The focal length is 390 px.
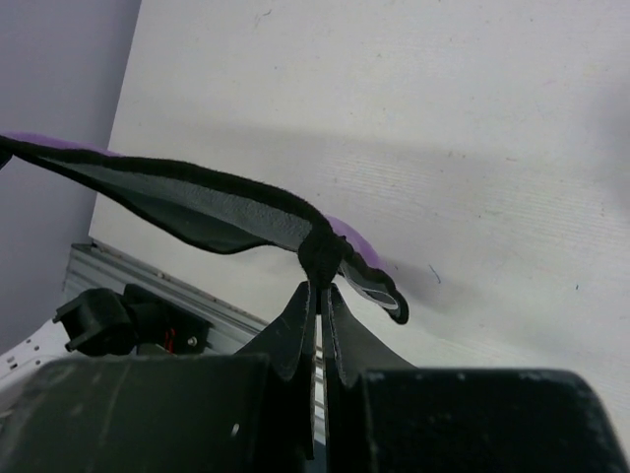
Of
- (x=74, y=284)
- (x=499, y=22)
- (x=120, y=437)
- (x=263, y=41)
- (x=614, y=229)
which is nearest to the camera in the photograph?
(x=120, y=437)

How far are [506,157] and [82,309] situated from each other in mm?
545

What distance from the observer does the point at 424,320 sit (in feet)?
1.42

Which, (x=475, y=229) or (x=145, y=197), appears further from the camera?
(x=475, y=229)

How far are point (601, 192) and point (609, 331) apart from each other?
0.13 m

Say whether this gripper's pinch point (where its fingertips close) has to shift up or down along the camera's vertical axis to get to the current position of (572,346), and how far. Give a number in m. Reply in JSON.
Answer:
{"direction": "down", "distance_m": 0.081}

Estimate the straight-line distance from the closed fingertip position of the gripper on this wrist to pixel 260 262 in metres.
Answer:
0.40

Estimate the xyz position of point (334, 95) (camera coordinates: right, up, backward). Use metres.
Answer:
(0.015, 0.191, -0.500)

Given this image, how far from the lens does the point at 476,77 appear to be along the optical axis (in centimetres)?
41.6

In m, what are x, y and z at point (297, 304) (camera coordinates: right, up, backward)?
(-0.008, -0.018, -0.117)

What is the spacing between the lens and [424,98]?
1.454 ft

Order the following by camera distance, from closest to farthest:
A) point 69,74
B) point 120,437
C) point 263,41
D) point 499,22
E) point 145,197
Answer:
1. point 120,437
2. point 145,197
3. point 499,22
4. point 263,41
5. point 69,74

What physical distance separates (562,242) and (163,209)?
1.187 ft

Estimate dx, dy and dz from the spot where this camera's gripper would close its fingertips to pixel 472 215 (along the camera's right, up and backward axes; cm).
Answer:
(16.1, 4.7, -26.4)

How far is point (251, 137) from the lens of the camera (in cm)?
56.2

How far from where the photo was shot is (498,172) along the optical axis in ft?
1.32

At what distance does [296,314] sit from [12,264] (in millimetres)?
809

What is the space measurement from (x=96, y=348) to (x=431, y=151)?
48.6 centimetres

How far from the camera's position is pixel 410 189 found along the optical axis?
447mm

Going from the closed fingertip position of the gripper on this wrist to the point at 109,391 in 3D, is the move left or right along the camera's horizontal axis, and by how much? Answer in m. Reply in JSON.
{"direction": "left", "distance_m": 0.016}

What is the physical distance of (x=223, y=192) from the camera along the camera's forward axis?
0.17 m

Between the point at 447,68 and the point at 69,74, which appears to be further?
the point at 69,74

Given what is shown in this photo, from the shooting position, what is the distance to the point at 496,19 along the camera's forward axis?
40.9cm

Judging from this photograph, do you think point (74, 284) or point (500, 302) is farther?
point (74, 284)

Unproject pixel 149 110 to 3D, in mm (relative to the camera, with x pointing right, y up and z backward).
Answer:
(-305, 231, -674)

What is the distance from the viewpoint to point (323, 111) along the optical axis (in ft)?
1.66

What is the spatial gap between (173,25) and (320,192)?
1.386 ft
